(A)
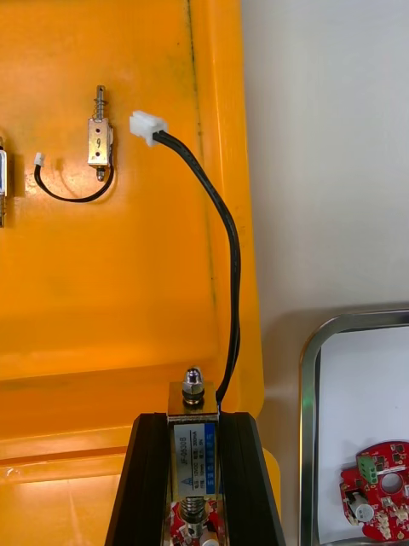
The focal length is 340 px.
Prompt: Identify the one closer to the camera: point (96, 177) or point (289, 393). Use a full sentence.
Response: Comparing point (96, 177) and point (289, 393), the smaller distance from the camera belongs to point (96, 177).

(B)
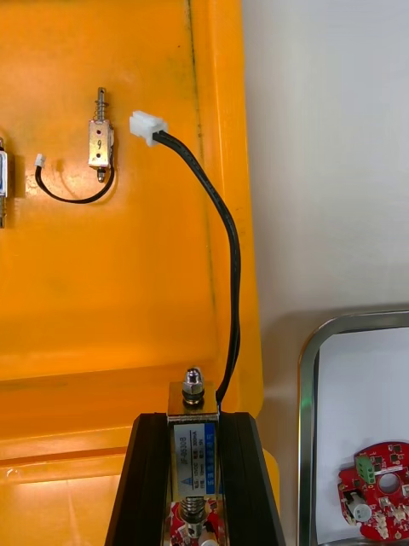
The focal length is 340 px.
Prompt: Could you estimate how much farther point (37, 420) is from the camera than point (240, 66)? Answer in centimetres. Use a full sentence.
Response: The difference in camera distance, point (37, 420) minus point (240, 66), is 5.1 cm.

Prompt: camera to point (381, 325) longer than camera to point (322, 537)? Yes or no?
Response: no

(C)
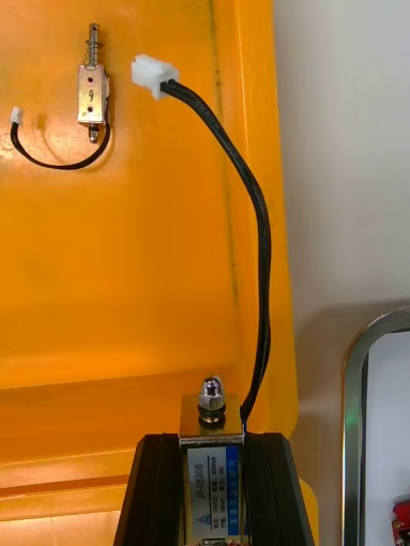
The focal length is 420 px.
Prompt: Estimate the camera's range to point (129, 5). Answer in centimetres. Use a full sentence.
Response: In camera coordinates, point (129, 5) has a depth of 22.0 cm.

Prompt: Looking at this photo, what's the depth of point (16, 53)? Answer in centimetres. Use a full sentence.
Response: Point (16, 53) appears at a camera distance of 22.5 cm.

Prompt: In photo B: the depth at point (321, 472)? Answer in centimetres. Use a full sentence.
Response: Seen from the camera, point (321, 472) lies at a depth of 29.8 cm.

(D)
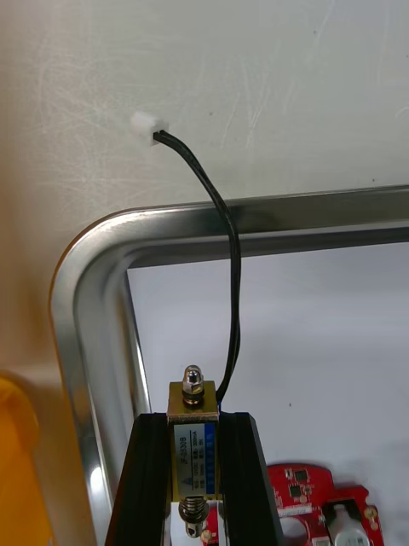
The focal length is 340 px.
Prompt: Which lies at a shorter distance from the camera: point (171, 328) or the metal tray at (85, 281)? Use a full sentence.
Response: In the depth comparison of point (171, 328) and the metal tray at (85, 281), the closer one is the metal tray at (85, 281).

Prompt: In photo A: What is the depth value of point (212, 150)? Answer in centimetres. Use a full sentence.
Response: Point (212, 150) lies at roughly 19.7 cm from the camera.

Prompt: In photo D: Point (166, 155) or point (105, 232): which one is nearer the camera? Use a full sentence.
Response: Between point (166, 155) and point (105, 232), the lens is nearest to point (105, 232).

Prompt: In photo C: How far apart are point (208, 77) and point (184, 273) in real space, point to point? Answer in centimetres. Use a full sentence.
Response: Taking depth into account, point (208, 77) and point (184, 273) are 11.5 cm apart.

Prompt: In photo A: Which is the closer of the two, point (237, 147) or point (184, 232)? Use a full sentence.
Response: The nearer to the camera, of point (237, 147) and point (184, 232), is point (237, 147).

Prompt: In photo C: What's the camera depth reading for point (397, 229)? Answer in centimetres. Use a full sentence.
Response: Measured from the camera, point (397, 229) is 25.7 cm away.

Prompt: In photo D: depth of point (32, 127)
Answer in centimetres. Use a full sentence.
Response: Point (32, 127) has a depth from the camera of 14.1 cm.

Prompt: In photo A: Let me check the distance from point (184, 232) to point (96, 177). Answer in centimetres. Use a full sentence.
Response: Going straight from point (184, 232) to point (96, 177) covers 7.4 cm.

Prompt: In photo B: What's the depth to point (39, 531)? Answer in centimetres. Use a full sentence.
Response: Point (39, 531) is at a depth of 29.6 cm.

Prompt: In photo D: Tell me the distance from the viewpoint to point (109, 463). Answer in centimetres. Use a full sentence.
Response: The range from the camera to point (109, 463) is 14.3 cm.

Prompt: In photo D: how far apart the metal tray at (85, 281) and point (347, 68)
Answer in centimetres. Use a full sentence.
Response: The straight-line distance between the metal tray at (85, 281) and point (347, 68) is 13.2 cm.

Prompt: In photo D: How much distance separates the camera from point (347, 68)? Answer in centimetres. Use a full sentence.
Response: The z-distance from the camera to point (347, 68) is 13.1 cm.

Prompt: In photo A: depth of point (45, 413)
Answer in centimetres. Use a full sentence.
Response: Point (45, 413) has a depth from the camera of 22.7 cm.

